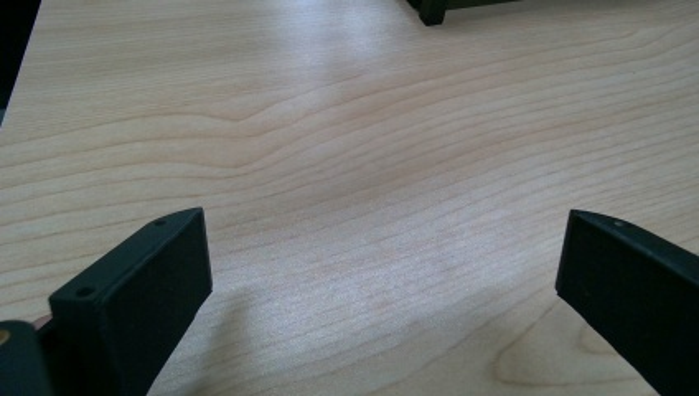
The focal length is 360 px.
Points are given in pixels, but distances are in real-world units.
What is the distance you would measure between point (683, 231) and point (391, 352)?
0.373 feet

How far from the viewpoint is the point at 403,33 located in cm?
18.8

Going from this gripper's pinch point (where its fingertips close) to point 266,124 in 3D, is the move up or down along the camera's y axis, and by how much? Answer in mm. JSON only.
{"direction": "up", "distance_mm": 38}

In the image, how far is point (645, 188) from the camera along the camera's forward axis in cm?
13.6

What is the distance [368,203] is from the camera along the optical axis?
0.419ft

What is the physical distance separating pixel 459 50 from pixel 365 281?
0.438 ft

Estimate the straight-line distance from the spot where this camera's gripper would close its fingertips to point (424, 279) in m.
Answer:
0.023

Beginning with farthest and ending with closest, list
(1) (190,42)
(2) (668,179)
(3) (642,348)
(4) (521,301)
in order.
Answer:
(1) (190,42) > (2) (668,179) > (4) (521,301) > (3) (642,348)

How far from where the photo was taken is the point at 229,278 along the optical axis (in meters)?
0.111

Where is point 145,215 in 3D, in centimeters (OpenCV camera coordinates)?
(-7.0, 0.6, 12.2)

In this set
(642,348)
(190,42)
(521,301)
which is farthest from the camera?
(190,42)

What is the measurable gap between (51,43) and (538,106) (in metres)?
0.234

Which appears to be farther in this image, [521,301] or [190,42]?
[190,42]

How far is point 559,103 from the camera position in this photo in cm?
16.2

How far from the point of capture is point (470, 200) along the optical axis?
0.427 ft

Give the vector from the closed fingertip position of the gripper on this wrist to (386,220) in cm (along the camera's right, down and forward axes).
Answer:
(0.3, 0.0, 1.1)

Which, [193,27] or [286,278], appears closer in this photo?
[286,278]

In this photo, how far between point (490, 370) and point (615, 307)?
0.129 ft

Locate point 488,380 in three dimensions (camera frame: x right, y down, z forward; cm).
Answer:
(3.8, 5.0, 9.7)

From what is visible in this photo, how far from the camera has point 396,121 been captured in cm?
15.2

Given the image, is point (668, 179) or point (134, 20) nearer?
point (668, 179)

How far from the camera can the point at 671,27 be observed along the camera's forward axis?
0.200 metres

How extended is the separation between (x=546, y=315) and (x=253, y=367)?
0.285ft

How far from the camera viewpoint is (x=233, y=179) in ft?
0.433

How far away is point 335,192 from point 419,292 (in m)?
0.046

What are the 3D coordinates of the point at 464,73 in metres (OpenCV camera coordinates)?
(0.055, -0.060, 0.171)

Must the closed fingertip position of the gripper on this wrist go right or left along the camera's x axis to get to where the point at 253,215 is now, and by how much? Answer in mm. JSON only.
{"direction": "left", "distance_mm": 43}
